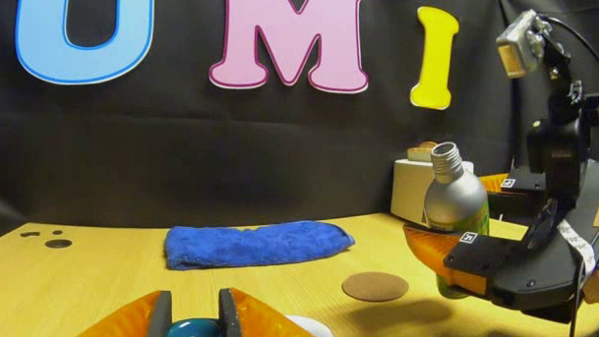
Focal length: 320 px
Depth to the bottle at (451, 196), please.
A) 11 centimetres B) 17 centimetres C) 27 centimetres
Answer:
C
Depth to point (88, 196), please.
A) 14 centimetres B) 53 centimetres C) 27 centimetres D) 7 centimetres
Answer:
B
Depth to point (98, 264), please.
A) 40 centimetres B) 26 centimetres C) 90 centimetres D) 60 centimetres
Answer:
A
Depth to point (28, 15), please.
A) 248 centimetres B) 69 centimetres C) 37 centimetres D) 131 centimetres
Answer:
C
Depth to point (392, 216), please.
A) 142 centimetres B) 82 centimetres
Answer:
B
